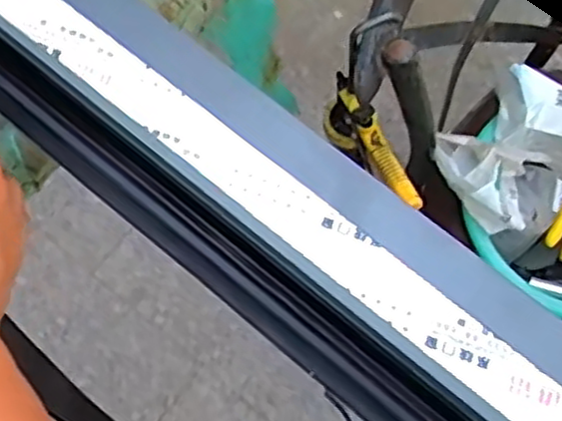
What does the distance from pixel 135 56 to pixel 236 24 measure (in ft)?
0.892

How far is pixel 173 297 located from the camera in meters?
1.473

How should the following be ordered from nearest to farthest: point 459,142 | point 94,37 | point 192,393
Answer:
point 94,37, point 459,142, point 192,393

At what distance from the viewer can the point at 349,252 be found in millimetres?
301

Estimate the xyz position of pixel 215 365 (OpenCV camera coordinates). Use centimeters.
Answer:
(-12.7, 30.0, 142.2)

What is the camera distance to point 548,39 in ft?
3.520

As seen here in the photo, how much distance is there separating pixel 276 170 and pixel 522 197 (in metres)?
0.704

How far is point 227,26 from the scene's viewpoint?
584mm

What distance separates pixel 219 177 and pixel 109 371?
1203mm

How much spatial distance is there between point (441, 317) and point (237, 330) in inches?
46.28

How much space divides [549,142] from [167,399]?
0.847 metres

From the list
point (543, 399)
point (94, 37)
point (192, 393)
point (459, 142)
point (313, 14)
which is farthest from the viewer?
point (313, 14)

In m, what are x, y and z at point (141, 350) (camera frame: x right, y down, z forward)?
(-0.273, 0.274, 1.442)

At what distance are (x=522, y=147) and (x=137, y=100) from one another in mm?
715

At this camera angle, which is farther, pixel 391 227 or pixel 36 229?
pixel 36 229

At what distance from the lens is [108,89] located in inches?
12.90

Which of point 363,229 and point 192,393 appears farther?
point 192,393

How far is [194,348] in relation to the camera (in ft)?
4.703

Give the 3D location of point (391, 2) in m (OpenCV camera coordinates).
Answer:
(0.104, -0.195, 0.685)

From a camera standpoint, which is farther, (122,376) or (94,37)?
(122,376)

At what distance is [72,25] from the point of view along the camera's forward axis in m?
0.336

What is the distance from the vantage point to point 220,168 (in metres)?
0.313

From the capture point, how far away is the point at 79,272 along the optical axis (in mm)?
1478
